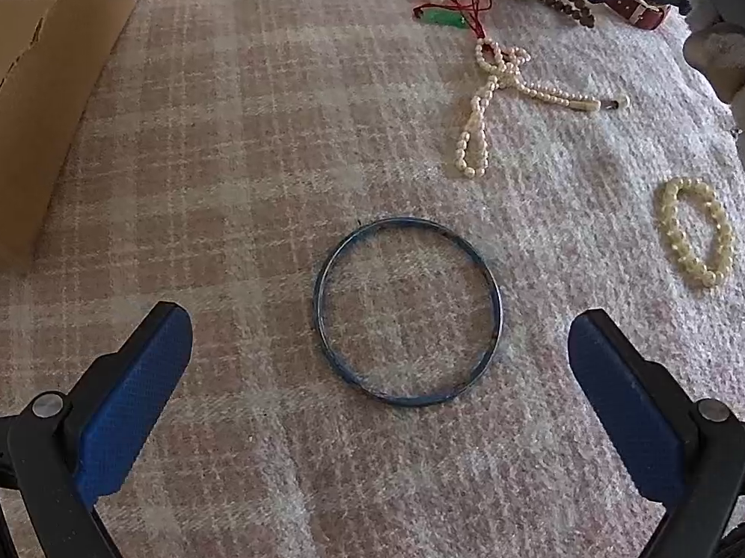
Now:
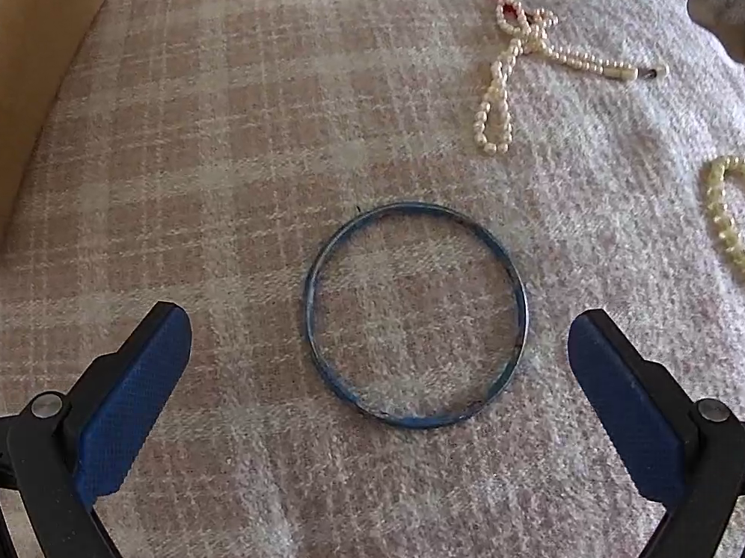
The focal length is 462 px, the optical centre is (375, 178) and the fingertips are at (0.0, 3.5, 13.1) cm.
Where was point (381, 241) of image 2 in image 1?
[378, 249]
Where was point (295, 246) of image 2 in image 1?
[306, 254]
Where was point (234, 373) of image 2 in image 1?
[255, 361]
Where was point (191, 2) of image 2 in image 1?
[205, 34]
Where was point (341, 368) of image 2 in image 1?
[346, 356]
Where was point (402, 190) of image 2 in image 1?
[396, 207]
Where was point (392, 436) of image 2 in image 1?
[390, 414]
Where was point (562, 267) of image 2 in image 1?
[530, 273]
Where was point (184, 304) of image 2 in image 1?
[209, 303]
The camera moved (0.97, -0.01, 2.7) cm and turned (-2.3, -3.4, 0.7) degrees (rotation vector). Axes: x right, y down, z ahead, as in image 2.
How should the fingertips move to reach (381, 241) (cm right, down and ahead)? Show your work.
In image 1: (378, 249)
Lens distortion: small
With the camera's turn undone = (378, 249) rotated by (2.3, 3.4, -0.7) degrees = (406, 230)
Shift in x = 406 - 381 = 25 px
Pixels from centre = 406 - 375 = 31 px
Depth = (focal length * move right - pixels from centre * move ahead) / shift = (462 * 0.97 - 31 * 2.7) / 25 = (448.14 - 83.7) / 25 = 364.44 / 25 = 14.6 cm
Right of the camera = (x - centre x) * depth / focal length = (381 - 375) * 14.6 / 462 = 0.2 cm
Down from the camera = (y - centre y) * depth / focal length = (241 - 178) * 14.6 / 462 = 2.0 cm
Offset = (right, down, depth) - fingertips = (0.2, 2.0, 14.6) - (0.0, 3.5, 13.1) = (0.2, -1.5, 1.5) cm
Would closing now pinch that exact spot? no
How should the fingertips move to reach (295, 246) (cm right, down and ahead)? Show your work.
In image 1: (306, 254)
Lens distortion: small
With the camera's turn undone = (306, 254) rotated by (2.3, 3.4, -0.7) degrees = (335, 235)
Shift in x = 335 - 295 = 40 px
Pixels from centre = 335 - 375 = -40 px
Depth = (focal length * move right - pixels from centre * move ahead) / shift = (462 * 0.97 - (-40) * 2.7) / 40 = (448.14 - (-108)) / 40 = 556.14 / 40 = 13.9 cm
Right of the camera = (x - centre x) * depth / focal length = (295 - 375) * 13.9 / 462 = -2.4 cm
Down from the camera = (y - centre y) * depth / focal length = (246 - 178) * 13.9 / 462 = 2.0 cm
Offset = (right, down, depth) - fingertips = (-2.4, 2.0, 13.9) - (0.0, 3.5, 13.1) = (-2.4, -1.5, 0.8) cm
Would closing now pinch that exact spot? maybe
